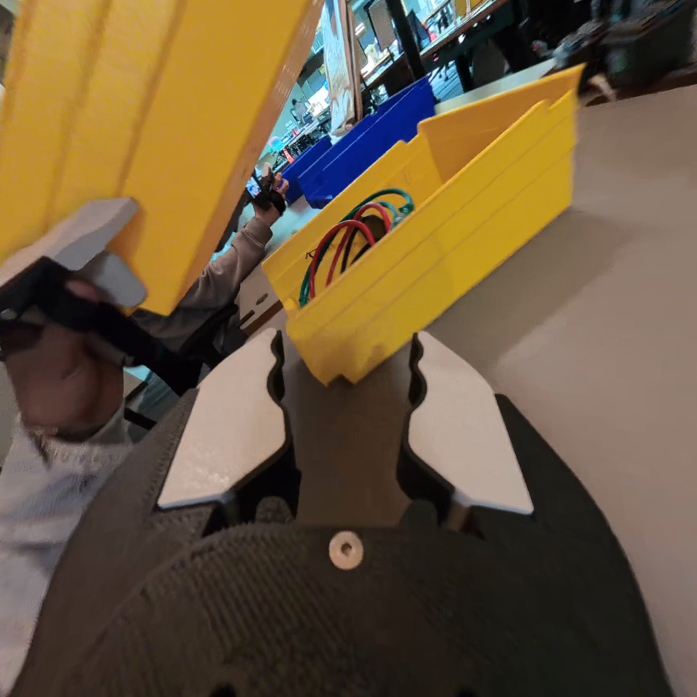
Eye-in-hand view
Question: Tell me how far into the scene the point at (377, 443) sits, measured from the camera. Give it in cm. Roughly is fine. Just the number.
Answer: 23

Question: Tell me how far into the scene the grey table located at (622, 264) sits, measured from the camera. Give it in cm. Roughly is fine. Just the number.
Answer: 21

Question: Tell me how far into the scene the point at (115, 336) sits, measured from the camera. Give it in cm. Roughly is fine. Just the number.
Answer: 22

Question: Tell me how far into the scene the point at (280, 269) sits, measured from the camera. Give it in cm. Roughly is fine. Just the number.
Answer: 40

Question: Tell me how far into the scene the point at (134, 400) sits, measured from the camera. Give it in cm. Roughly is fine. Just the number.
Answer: 341

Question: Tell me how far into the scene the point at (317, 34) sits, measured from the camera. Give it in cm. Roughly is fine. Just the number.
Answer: 418

